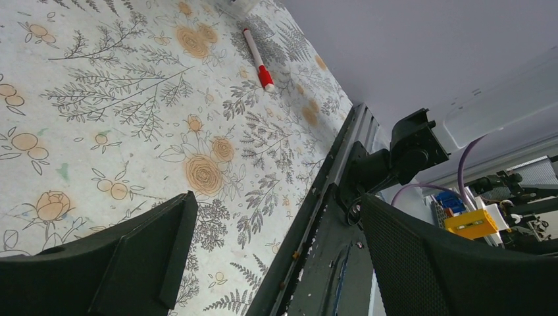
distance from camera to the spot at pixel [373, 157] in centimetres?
46.6 cm.
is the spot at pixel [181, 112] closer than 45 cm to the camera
Yes.
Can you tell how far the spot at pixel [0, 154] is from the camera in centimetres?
16.3 cm.
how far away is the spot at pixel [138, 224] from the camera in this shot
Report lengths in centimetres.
9.7 cm.
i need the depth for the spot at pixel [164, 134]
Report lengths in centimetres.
25.1 cm.
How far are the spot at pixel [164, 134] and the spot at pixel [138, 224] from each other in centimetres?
16.9 cm.
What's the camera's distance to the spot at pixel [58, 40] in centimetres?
21.7 cm.
